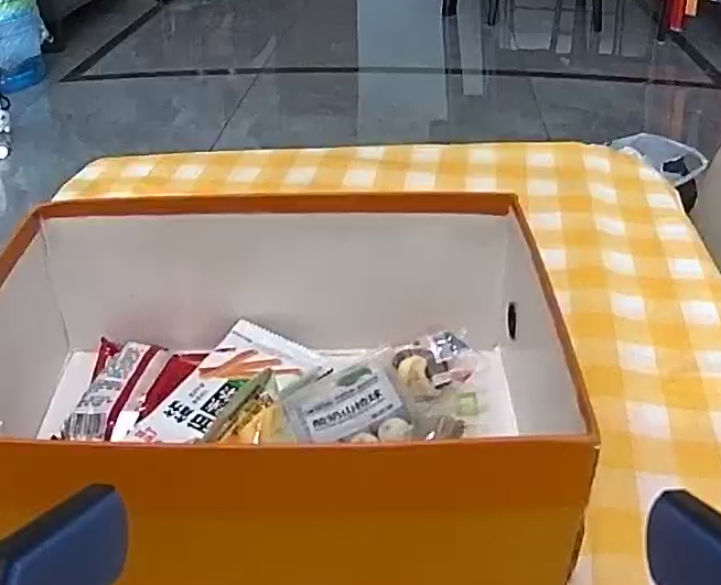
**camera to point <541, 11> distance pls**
About 306.6 centimeters.

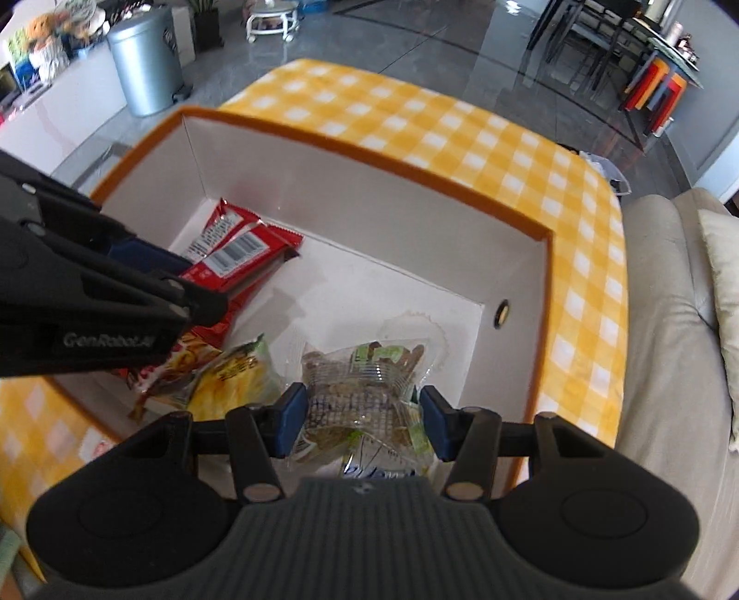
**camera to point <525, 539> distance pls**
About 4.2 centimeters.

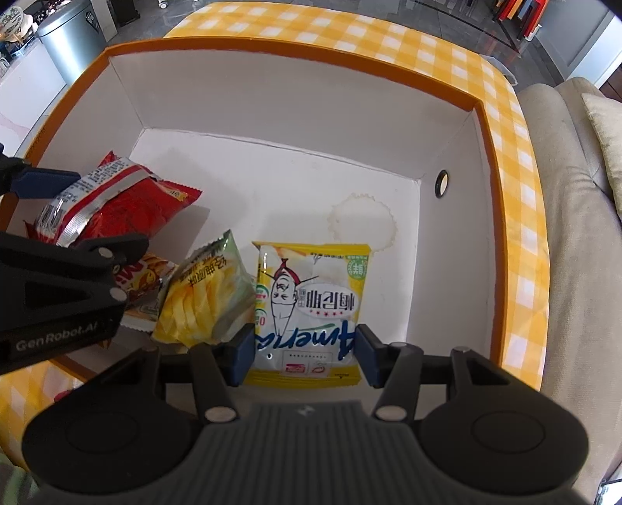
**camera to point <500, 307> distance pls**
About 11.2 centimeters.

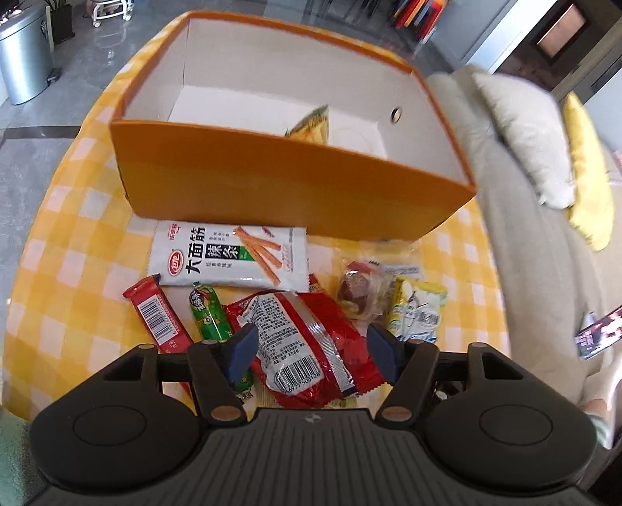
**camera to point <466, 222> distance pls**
About 38.3 centimeters.

